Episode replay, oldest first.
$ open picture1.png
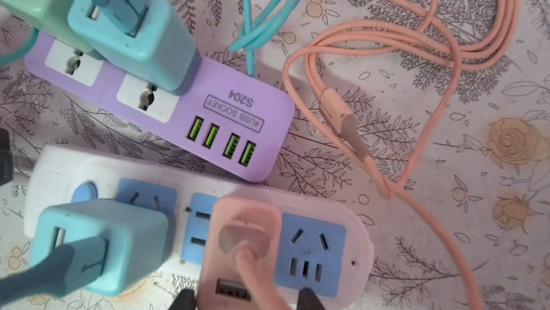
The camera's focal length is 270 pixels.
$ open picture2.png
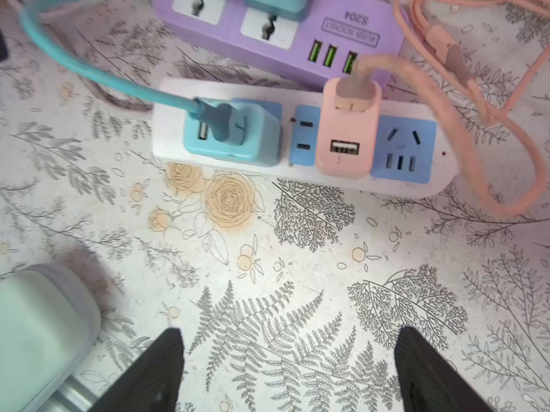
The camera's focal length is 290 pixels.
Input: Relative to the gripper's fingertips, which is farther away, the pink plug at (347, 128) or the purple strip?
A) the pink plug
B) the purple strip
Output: B
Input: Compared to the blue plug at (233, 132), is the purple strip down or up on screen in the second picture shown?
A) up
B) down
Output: A
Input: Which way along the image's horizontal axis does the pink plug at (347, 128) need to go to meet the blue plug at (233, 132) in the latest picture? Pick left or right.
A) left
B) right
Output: A
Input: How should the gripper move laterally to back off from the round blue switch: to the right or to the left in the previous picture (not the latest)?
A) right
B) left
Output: A
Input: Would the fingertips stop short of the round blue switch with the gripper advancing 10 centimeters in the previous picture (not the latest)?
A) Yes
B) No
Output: B
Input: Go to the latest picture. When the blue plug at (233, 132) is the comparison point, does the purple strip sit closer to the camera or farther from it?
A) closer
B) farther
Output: B
